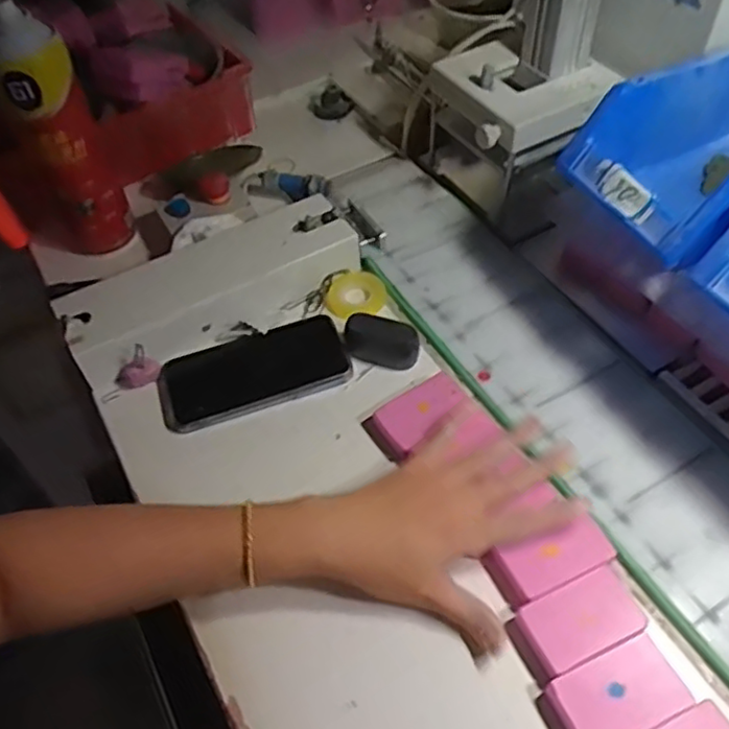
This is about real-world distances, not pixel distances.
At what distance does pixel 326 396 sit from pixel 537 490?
0.184 metres

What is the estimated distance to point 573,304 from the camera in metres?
0.597

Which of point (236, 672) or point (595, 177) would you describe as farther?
point (595, 177)

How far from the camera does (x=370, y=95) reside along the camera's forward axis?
864 millimetres

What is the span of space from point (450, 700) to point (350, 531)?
0.114 metres

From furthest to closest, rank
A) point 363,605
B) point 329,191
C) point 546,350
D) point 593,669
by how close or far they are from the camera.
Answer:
point 329,191
point 546,350
point 363,605
point 593,669

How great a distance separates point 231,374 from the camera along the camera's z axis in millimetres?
592

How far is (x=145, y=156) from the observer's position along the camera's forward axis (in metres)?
0.747

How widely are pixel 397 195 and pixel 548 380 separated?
25.3 cm

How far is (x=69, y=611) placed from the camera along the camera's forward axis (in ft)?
1.328

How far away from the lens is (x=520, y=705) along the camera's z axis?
0.402m

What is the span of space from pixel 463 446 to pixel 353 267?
0.722 feet

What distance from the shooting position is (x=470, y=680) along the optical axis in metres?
0.410

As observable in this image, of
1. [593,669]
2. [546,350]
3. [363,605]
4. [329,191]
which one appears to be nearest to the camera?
[593,669]

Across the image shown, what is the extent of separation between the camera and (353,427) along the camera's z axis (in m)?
0.530

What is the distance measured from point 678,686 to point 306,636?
21.8cm

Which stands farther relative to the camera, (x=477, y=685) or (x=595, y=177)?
(x=595, y=177)

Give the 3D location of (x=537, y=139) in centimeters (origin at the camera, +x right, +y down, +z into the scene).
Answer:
(14.9, -19.4, 59.2)

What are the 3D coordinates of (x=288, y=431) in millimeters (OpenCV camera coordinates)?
(-59, 53, 535)

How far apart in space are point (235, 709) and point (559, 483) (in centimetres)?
24.5

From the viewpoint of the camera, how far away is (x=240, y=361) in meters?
0.591

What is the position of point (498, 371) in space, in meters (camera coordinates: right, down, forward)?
(0.106, 0.005, 0.540)
